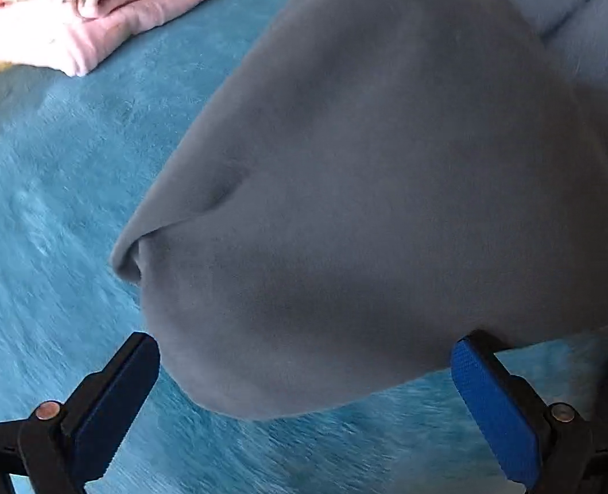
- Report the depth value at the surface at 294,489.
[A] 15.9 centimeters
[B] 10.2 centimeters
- A
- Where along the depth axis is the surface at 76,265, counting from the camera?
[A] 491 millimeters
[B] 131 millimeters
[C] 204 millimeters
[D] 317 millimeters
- C
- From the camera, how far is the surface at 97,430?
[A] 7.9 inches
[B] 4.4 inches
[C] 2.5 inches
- C
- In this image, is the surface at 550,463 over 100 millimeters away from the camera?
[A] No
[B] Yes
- A
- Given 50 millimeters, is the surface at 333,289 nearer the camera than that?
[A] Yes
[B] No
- B
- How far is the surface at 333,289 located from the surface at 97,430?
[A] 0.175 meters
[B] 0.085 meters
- B
